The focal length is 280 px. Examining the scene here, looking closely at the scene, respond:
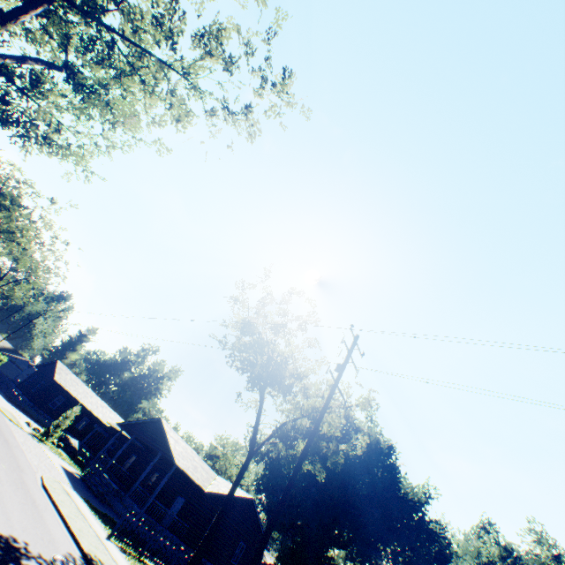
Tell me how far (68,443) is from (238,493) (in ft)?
65.3

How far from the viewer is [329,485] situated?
135ft

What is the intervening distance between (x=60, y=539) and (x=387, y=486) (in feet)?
137

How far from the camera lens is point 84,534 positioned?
1145 cm

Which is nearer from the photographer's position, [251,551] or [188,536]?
[188,536]

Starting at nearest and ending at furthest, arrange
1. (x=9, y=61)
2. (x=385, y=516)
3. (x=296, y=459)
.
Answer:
1. (x=9, y=61)
2. (x=296, y=459)
3. (x=385, y=516)

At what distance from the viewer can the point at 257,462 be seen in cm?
4178

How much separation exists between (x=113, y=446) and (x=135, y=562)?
2868 cm

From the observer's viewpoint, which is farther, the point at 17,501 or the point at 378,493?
the point at 378,493

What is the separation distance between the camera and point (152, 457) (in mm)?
30375

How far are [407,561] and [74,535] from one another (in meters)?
46.0

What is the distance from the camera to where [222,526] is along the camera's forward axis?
25.2 m

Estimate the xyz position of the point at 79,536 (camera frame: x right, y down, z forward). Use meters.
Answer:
(-7.81, 9.74, 10.84)

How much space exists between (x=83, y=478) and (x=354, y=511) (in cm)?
3286

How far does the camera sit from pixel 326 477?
42562mm

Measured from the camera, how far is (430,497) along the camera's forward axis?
43.4 metres

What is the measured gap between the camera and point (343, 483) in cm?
4128

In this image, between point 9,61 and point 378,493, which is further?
point 378,493

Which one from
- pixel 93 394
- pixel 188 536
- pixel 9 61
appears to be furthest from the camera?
pixel 93 394

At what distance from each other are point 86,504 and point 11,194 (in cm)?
4542

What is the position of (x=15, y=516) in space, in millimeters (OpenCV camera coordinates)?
(-8227, 7221, 8703)

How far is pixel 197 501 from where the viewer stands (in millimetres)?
24250

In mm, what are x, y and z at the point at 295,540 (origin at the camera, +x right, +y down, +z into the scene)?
(1783, 35963, 39344)
